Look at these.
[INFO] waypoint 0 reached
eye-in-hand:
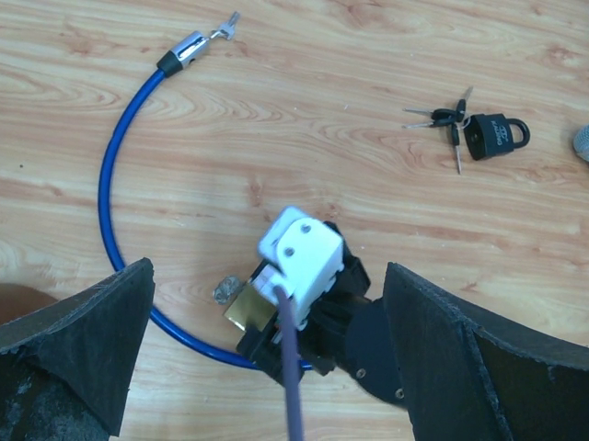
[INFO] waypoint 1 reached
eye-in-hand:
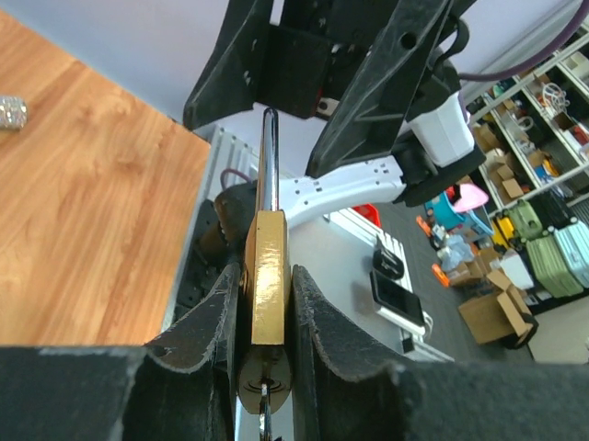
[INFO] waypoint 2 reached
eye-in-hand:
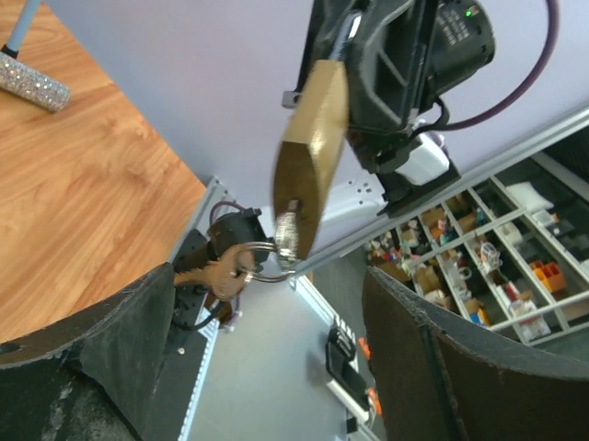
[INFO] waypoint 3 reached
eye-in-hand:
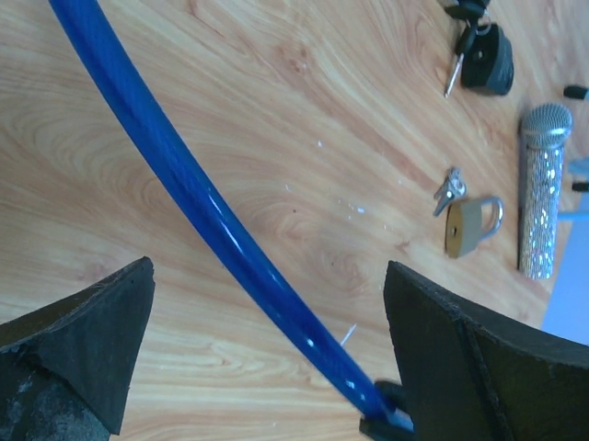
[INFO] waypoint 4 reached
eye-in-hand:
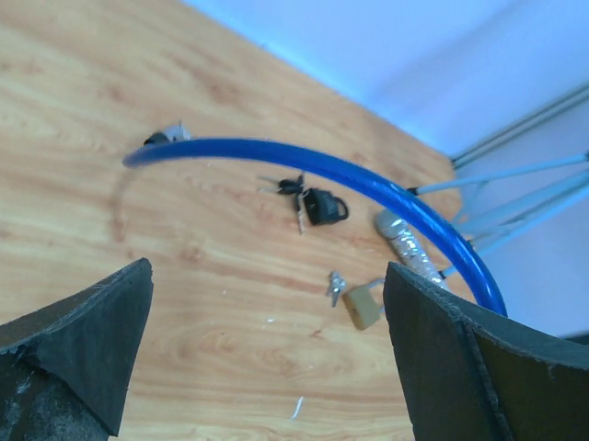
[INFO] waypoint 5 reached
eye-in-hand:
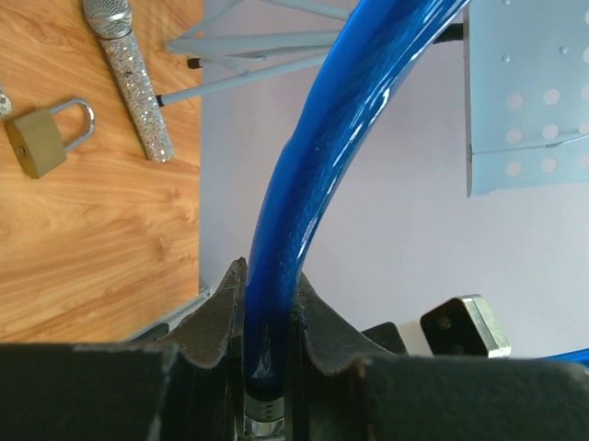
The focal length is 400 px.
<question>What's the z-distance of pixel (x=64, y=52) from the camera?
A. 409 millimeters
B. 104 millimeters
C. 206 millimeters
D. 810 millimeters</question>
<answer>A</answer>
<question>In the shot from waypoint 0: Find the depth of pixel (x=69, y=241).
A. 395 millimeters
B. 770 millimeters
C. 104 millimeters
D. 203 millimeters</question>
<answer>A</answer>
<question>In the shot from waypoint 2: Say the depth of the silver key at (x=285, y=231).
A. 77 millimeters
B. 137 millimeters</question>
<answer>B</answer>
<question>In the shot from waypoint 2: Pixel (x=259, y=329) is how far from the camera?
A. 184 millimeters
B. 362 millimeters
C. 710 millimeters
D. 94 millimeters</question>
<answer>C</answer>
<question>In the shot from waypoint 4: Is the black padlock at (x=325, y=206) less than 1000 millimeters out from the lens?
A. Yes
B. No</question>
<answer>A</answer>
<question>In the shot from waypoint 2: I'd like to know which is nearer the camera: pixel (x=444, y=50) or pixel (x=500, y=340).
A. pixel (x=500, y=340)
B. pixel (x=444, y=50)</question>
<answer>A</answer>
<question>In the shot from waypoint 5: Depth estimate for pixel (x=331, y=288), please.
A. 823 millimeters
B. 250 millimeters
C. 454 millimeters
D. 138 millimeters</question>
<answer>A</answer>
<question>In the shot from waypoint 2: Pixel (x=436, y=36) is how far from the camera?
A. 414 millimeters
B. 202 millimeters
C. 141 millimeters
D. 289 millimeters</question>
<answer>D</answer>
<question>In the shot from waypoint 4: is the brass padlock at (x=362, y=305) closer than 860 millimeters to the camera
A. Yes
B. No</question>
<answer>A</answer>
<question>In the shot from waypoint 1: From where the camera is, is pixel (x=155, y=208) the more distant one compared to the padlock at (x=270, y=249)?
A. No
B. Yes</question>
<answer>B</answer>
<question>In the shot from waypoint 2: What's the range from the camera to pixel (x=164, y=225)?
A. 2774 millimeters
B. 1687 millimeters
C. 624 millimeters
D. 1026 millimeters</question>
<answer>C</answer>
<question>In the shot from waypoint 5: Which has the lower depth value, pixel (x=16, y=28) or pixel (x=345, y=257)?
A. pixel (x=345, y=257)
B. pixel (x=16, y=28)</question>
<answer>B</answer>
